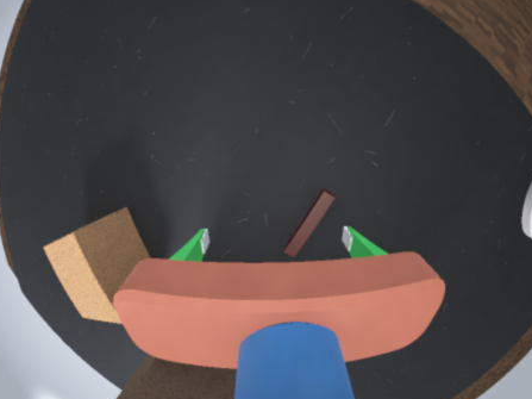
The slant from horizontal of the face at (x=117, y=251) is 90°.
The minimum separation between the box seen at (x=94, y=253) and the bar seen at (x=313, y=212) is 6.6in.
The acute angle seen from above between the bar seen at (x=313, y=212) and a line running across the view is 61°.
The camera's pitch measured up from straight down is 19°.
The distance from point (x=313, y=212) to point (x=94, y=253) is 8.5in.
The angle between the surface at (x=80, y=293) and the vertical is 90°.
